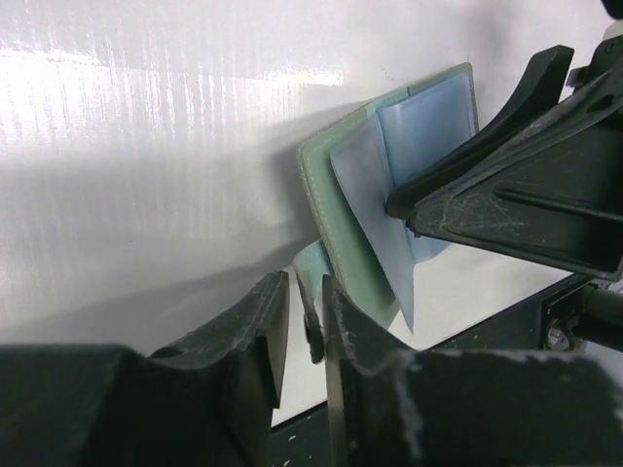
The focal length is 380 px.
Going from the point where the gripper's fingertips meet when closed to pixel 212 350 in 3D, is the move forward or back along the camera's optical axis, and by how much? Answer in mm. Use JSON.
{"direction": "back", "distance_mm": 75}

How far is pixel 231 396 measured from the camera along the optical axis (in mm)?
61

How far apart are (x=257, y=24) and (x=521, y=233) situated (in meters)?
0.14

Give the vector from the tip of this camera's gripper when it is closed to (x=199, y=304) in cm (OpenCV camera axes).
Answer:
(-4.4, 1.2, 0.9)

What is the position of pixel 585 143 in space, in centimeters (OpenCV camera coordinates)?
(10.3, -3.6, 14.3)

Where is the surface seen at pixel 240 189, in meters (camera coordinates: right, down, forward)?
(-0.032, -0.020, 0.161)

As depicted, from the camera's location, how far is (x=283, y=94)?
165 mm

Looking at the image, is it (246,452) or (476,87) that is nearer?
(246,452)

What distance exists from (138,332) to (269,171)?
0.275ft

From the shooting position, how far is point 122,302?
140 mm

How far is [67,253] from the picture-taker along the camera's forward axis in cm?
12.7

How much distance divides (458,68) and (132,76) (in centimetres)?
18.6

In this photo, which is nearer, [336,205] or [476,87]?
[336,205]

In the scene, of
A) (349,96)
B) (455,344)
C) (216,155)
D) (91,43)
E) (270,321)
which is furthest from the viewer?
(455,344)

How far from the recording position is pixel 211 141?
0.15 meters

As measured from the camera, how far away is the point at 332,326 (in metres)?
0.09

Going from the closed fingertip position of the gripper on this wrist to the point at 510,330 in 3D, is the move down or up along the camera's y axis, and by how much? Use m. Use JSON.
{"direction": "down", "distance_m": 0.069}

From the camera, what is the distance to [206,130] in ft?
0.48

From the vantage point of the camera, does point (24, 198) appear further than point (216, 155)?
No

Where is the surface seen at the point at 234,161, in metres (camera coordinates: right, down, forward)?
(-0.034, -0.031, 0.157)

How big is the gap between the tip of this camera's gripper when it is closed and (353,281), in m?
0.02

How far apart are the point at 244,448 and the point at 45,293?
0.09 metres

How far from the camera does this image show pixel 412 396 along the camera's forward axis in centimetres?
3.1

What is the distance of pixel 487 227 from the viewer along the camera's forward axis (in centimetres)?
15.4

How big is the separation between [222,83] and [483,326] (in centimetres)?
27.4

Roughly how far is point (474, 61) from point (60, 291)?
0.26 meters

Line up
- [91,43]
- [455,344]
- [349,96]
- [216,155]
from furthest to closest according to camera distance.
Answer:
[455,344]
[349,96]
[216,155]
[91,43]
